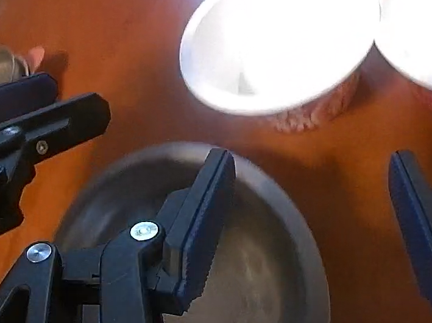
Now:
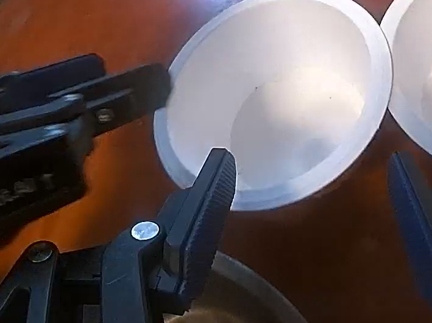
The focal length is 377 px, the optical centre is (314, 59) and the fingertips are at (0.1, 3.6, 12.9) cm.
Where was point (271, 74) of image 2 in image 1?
[276, 25]
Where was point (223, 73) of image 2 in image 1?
[233, 26]
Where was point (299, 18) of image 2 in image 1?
out of view
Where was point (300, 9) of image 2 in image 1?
out of view
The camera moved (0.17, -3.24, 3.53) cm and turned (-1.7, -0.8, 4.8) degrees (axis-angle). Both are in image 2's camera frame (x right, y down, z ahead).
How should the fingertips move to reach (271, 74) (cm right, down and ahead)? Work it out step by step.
Match in image 1: (276, 25)
Lens distortion: small
Without the rotation = (276, 25) rotated by (1.7, 0.8, -4.8) degrees = (278, 17)
Disparity in y = 17 − 74 = -57 px
Pixels from centre = 17 − 59 = -42 px
Depth = (focal length × move down − pixels from centre × move ahead) / disparity = (377 × (-3.24) − (-42) × 3.53) / (-57) = (-1221.48 − (-148.26)) / (-57) = -1073.22 / (-57) = 18.8 cm
Right of the camera = (x − centre x) × depth / focal length = (271 − 314) × 18.8 / 377 = -2.1 cm
Down from the camera = (y − centre y) × depth / focal length = (74 − 59) × 18.8 / 377 = 0.7 cm
Offset = (right, down, depth) − fingertips = (-2.1, 0.7, 18.8) − (0.1, 3.6, 12.9) = (-2.2, -2.9, 5.9) cm
Would the fingertips close on that exact spot? no
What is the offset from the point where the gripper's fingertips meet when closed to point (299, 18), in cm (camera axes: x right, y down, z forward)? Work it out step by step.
Match in image 1: out of view, so can't triangulate
Depth by eye ≈ 17.7 cm
Right of the camera = (x − centre x) × depth / focal length = (299 − 314) × 17.7 / 377 = -0.7 cm
Down from the camera = (y − centre y) × depth / focal length = (18 − 59) × 17.7 / 377 = -1.9 cm
Offset = (right, down, depth) − fingertips = (-0.7, -1.9, 17.7) − (0.1, 3.6, 12.9) = (-0.8, -5.5, 4.8) cm
Would the fingertips close on that exact spot? no
